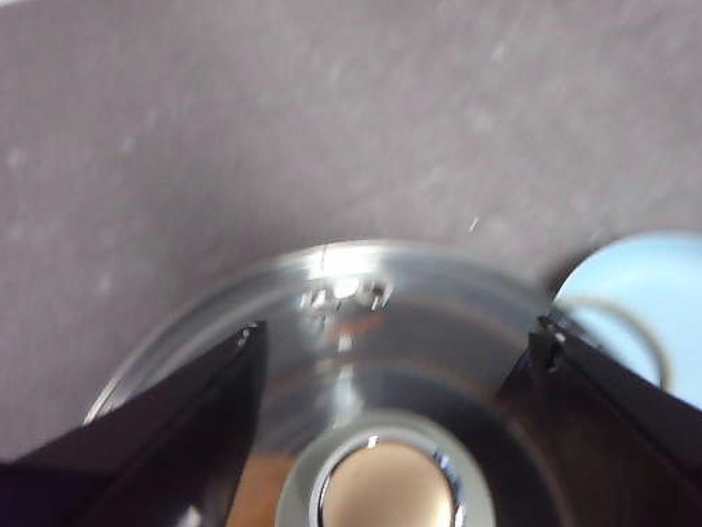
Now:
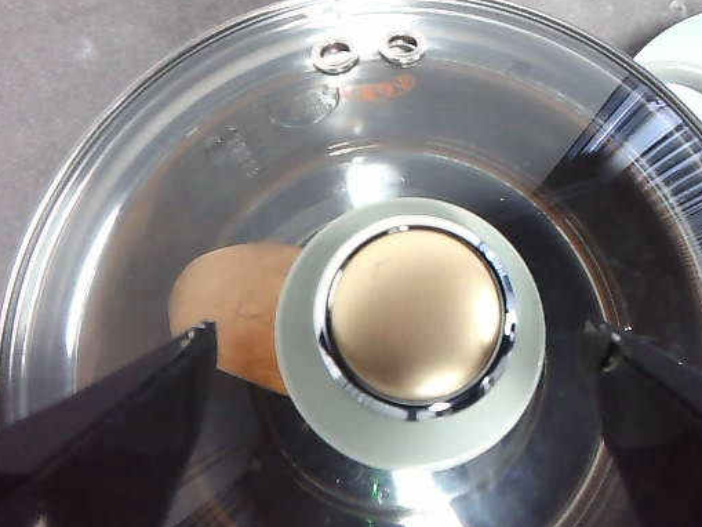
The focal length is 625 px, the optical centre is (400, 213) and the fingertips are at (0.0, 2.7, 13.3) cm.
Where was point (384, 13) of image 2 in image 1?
[360, 267]
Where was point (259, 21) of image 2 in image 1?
[263, 273]
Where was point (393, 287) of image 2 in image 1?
[368, 493]
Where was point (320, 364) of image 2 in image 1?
out of view
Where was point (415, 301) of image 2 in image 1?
[387, 507]
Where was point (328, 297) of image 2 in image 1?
[320, 499]
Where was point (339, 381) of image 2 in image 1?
out of view
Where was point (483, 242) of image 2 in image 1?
[439, 451]
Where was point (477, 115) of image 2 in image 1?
[435, 342]
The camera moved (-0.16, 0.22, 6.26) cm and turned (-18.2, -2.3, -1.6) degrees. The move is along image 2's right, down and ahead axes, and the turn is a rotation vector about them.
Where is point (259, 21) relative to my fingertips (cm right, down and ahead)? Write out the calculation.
Match in image 1: (263, 273)
Lens distortion: small
Without the rotation = (263, 273) rotated by (18.2, 2.3, 1.6) degrees = (288, 69)
Disparity in y = 69 − 21 = 48 px
Pixels from centre = 69 − 213 = -144 px
Depth = (focal length × move down − pixels from centre × move ahead) ÷ disparity = (625 × 0.22 − (-144) × 6.26) ÷ 48 = (137.5 − (-901.44)) ÷ 48 = 1038.94 ÷ 48 = 21.6 cm
Right of the camera = (x − centre x) × depth ÷ focal length = (259 − 400) × 21.6 ÷ 625 = -4.9 cm
Down from the camera = (y − centre y) × depth ÷ focal length = (21 − 213) × 21.6 ÷ 625 = -6.6 cm
From the fingertips = (right, down, depth) − fingertips = (-4.9, -6.6, 21.6) − (0.0, 2.7, 13.3) = (-4.9, -9.3, 8.3) cm
Would closing now pinch that exact spot? no
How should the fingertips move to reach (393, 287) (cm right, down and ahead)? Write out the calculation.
Match in image 1: (368, 493)
Lens distortion: small, but the parallax is too slight for a reliable depth
Depth by eye ≈ 14.0 cm
Right of the camera = (x − centre x) × depth ÷ focal length = (393 − 400) × 14.0 ÷ 625 = -0.2 cm
Down from the camera = (y − centre y) × depth ÷ focal length = (287 − 213) × 14.0 ÷ 625 = 1.7 cm
From the fingertips = (right, down, depth) − fingertips = (-0.2, 1.7, 14.0) − (0.0, 2.7, 13.3) = (-0.2, -1.0, 0.7) cm
Would closing now pinch that exact spot? maybe
